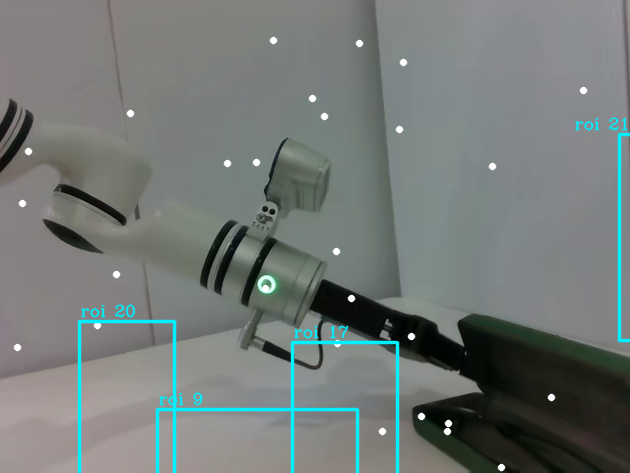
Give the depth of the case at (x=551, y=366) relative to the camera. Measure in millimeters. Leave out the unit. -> 357
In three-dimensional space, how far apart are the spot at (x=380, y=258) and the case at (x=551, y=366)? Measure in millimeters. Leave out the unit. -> 514
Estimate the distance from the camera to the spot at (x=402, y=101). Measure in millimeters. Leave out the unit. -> 790
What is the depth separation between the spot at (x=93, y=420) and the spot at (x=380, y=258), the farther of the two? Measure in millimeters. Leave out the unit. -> 364
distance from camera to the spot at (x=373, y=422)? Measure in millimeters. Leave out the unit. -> 425
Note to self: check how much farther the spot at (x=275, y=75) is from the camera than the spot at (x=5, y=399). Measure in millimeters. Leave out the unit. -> 197
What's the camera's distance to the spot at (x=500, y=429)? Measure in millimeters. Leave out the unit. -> 388
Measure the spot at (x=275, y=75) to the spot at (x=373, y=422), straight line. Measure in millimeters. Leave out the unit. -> 490
